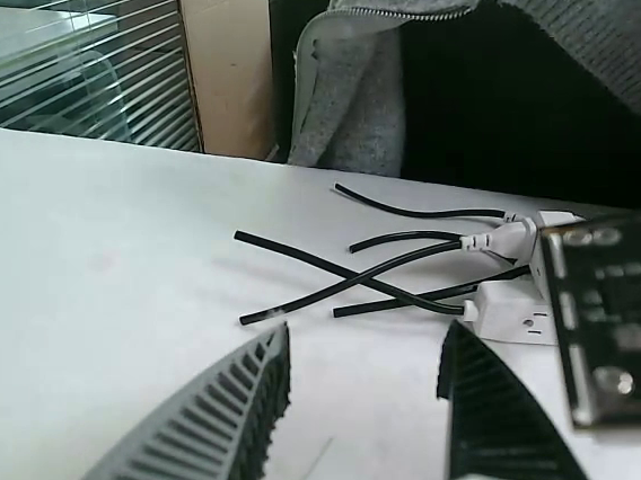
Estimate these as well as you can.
how far away is the outlet block at pixel (511, 309) from the camera in this shot
Use inches. 10.2 inches
how far away is the spot at (145, 393) from the camera in this shot
Use inches. 9.4 inches
how far away is the spot at (410, 427) from the camera in this shot
Use inches. 9.0 inches
how far away is the spot at (332, 406) from the camera in this shot
Use inches. 9.3 inches
how far away is the spot at (632, 183) from the camera in this shot
Use inches. 15.8 inches
how far away is the spot at (198, 7) from the camera in this shot
Use inches. 37.6 inches
